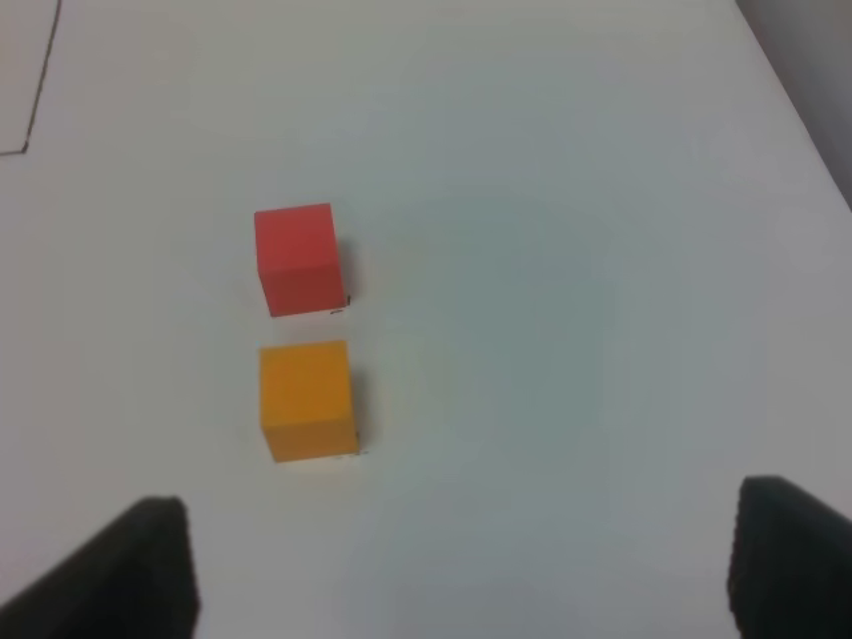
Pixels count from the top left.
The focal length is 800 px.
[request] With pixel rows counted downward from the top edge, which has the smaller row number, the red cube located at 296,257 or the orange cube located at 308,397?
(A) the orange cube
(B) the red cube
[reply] B
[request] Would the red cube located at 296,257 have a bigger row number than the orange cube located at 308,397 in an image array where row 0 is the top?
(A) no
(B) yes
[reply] A
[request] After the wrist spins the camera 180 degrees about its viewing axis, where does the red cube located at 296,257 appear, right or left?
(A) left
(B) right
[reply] B
